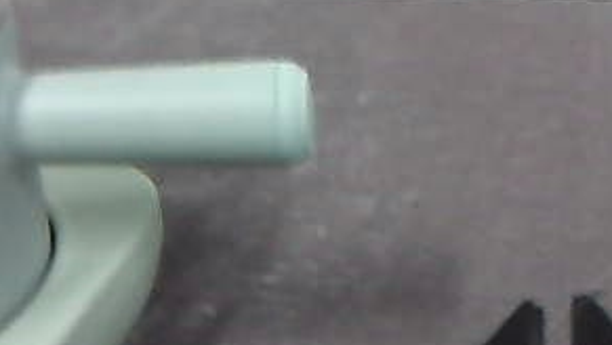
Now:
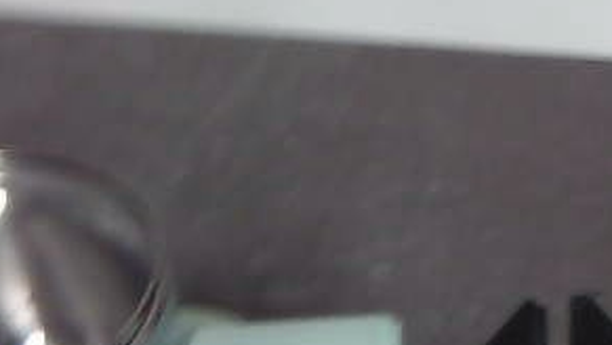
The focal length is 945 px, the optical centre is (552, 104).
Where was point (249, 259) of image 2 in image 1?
hidden
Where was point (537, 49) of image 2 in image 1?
out of view
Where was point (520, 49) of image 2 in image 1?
out of view
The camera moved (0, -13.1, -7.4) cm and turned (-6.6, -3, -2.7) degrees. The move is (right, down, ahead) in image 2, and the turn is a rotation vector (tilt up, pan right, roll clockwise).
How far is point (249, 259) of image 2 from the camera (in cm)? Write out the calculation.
In image 1: hidden, so can't triangulate
Depth ≈ 56.6 cm
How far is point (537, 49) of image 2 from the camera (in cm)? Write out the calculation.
In image 1: out of view, so can't triangulate
Depth ≈ 80.7 cm
